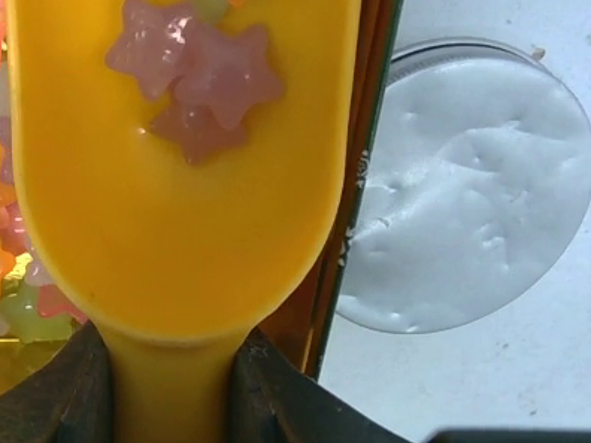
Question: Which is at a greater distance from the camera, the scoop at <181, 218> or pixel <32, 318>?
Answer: pixel <32, 318>

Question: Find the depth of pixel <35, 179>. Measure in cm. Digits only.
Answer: 11.0

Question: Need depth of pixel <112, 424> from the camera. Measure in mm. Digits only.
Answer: 119

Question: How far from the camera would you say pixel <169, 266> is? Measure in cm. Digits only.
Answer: 11.2

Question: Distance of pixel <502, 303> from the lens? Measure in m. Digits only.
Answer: 0.204

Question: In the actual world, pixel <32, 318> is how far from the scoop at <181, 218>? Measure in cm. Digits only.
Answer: 7.6

